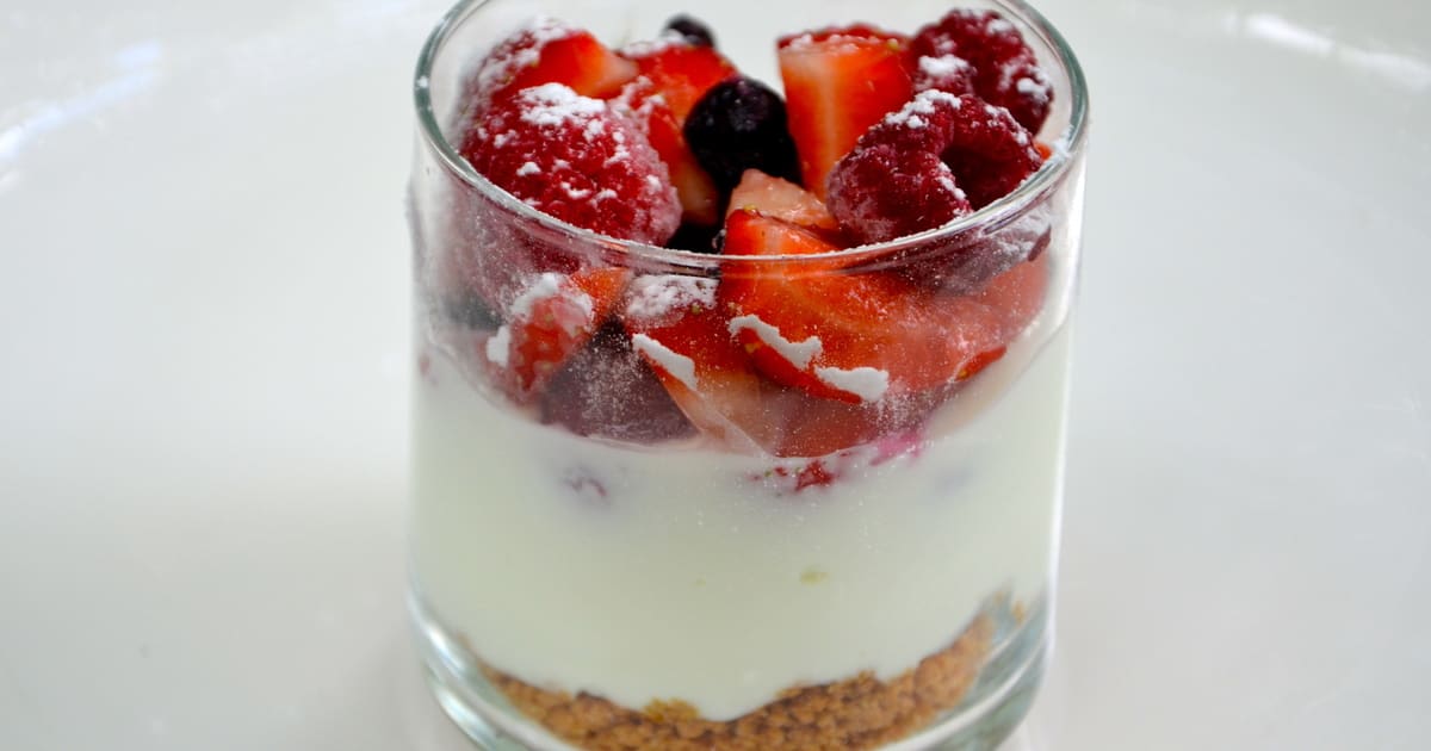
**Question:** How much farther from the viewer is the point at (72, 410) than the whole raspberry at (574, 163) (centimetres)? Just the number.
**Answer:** 8.9

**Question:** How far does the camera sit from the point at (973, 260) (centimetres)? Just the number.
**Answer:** 29.3

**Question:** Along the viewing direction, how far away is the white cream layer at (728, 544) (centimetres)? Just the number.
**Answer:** 30.4

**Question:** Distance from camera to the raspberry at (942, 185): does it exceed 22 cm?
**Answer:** yes

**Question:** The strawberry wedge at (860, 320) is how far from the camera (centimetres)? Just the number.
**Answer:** 28.8

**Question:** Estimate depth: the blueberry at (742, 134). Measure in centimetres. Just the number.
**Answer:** 31.8

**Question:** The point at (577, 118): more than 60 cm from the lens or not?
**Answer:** no

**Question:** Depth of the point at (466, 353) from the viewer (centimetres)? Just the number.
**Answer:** 30.9

